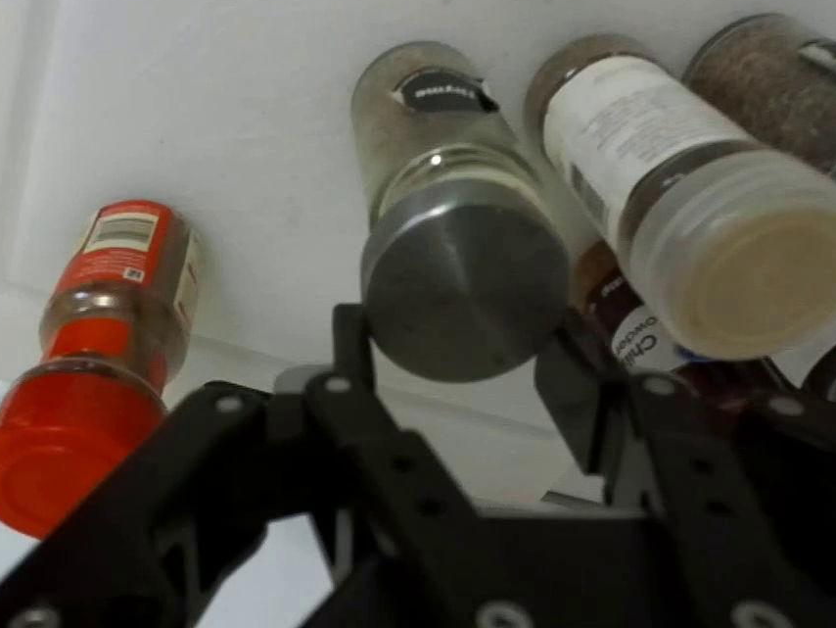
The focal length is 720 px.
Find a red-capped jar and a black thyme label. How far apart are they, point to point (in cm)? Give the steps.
Red-capped jar: at (82, 410), depth ≈ 16.9 cm
Black thyme label: at (435, 90), depth ≈ 19.0 cm
Difference across the image ≈ 11.8 cm
Depth difference = 19.0 - 16.9 = 2.1 cm
Straight-line distance = sqrt(difference across the image^2 + depth difference^2) = sqrt(11.8^2 + 2.1^2) = 12.0 cm
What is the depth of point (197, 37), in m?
0.22
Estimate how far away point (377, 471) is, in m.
0.09
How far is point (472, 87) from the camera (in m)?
0.19
